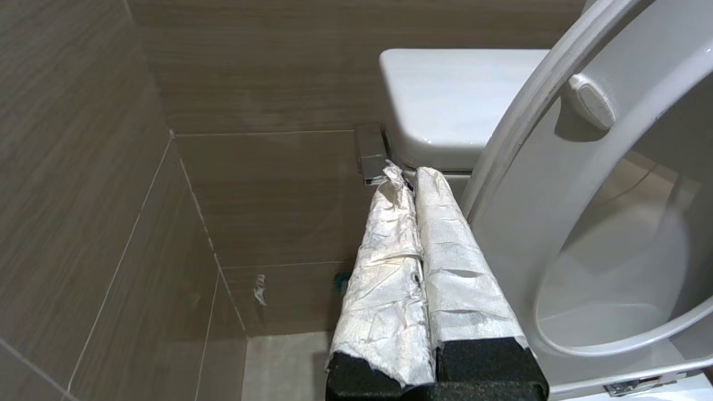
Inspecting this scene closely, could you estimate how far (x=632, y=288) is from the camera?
1.259 feet

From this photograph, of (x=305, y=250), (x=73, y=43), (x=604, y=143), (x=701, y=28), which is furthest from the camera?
(x=305, y=250)

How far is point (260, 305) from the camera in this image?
0.891 meters

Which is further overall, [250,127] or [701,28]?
[250,127]

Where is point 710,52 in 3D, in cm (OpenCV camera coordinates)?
(18.8, -7.9, 20.7)

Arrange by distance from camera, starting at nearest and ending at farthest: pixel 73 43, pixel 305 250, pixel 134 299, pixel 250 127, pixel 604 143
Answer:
pixel 604 143, pixel 73 43, pixel 134 299, pixel 250 127, pixel 305 250

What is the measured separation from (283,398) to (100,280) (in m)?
0.622

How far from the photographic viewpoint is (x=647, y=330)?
1.303 feet

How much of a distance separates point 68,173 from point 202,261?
38.3 cm

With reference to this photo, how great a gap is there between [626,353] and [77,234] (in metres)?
0.537

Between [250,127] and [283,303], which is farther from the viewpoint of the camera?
[283,303]

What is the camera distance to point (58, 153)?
342 mm

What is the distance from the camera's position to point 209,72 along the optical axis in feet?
1.677

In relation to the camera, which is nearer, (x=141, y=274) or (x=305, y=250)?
(x=141, y=274)

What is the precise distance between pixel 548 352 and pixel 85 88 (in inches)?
19.73

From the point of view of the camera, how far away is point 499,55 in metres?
0.421

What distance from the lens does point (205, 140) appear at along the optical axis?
57.9 centimetres

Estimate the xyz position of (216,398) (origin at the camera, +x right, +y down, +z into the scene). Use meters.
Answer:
(-0.257, 0.364, 0.740)

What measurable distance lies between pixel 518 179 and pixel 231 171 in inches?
18.32

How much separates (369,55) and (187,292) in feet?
1.476

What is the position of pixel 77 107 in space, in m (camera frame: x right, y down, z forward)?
(-0.251, -0.084, 0.372)

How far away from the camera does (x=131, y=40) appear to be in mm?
484

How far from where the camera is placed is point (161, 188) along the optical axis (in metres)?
0.550
